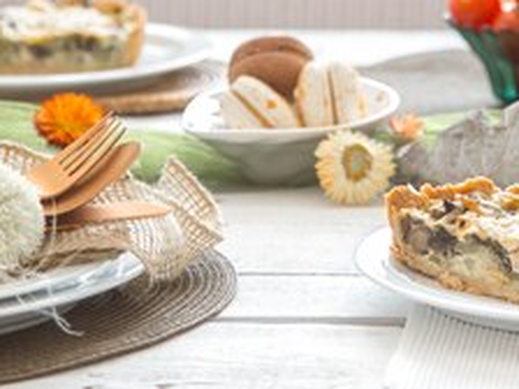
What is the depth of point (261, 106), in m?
1.273
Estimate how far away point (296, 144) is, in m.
1.263
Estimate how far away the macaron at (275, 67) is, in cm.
133.3
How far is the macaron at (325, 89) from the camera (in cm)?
128.7
